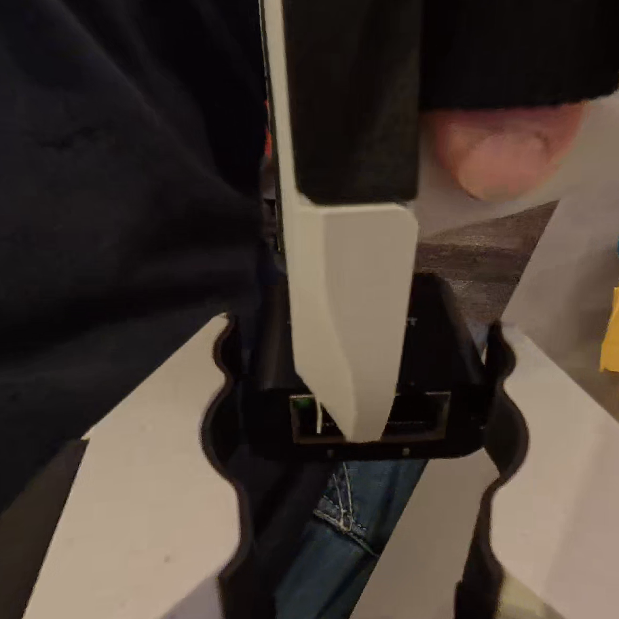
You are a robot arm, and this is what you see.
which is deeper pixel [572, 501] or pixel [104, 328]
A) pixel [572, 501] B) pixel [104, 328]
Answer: B
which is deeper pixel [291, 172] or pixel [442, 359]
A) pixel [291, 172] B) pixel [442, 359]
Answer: B
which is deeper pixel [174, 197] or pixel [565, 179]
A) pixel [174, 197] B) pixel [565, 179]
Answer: A
